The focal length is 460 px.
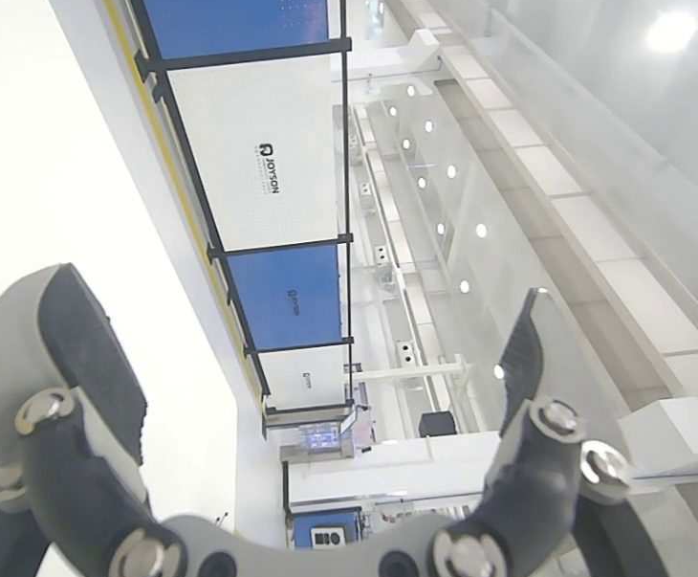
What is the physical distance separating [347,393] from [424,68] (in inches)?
190.77

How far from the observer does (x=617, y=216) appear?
4.645 m

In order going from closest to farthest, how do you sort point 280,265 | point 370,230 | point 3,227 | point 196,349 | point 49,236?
point 3,227 < point 49,236 < point 196,349 < point 280,265 < point 370,230

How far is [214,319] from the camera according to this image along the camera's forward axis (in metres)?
3.032

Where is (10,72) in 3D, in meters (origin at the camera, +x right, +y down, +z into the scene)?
(-0.261, -0.167, 0.298)

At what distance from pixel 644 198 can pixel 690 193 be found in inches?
16.99

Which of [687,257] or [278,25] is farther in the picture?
[687,257]

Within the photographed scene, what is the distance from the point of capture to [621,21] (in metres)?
4.180

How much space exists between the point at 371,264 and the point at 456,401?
242.0 cm

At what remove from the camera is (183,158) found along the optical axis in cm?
237.8

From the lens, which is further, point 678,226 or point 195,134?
point 678,226

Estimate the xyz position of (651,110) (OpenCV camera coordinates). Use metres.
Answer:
(2.739, -1.638, 4.093)

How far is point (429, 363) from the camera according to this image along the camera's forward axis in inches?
253.25

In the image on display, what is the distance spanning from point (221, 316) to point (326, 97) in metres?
1.785

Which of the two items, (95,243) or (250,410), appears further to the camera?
(250,410)

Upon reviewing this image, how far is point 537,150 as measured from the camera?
17.065ft

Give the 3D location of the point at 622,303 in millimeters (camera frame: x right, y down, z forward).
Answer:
(2543, 126, 4288)

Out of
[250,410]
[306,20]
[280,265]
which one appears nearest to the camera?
[306,20]

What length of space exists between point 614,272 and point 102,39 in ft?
15.221

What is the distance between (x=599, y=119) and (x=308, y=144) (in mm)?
3750

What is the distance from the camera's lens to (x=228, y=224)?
106.23 inches

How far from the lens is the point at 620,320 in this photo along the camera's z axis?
15.052ft

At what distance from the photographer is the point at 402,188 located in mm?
7657
